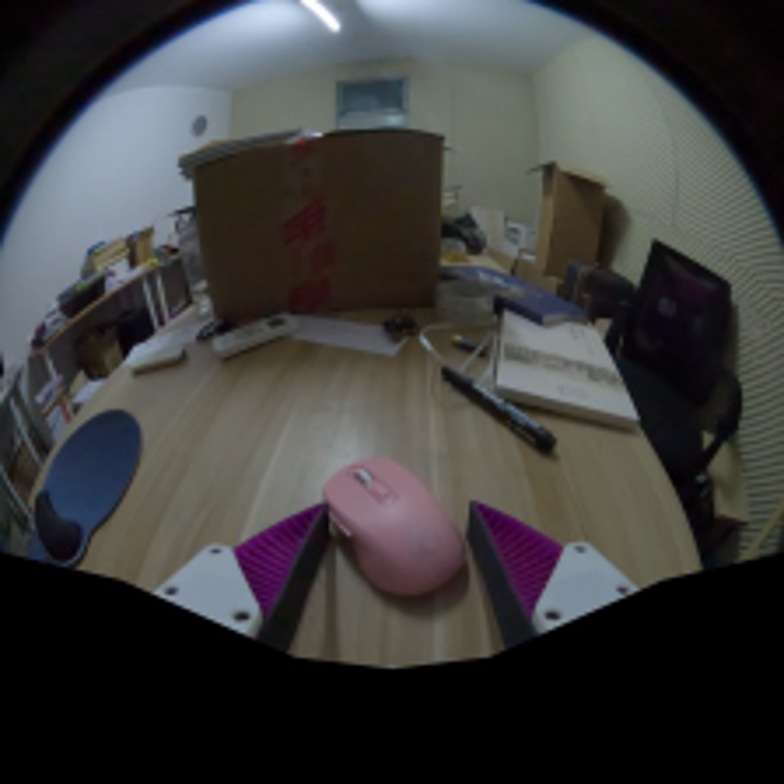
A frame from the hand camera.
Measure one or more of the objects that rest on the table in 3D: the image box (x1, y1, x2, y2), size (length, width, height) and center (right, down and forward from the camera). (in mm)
pink computer mouse: [322, 458, 466, 595], [96, 59, 37], [-1, 85, 177] mm

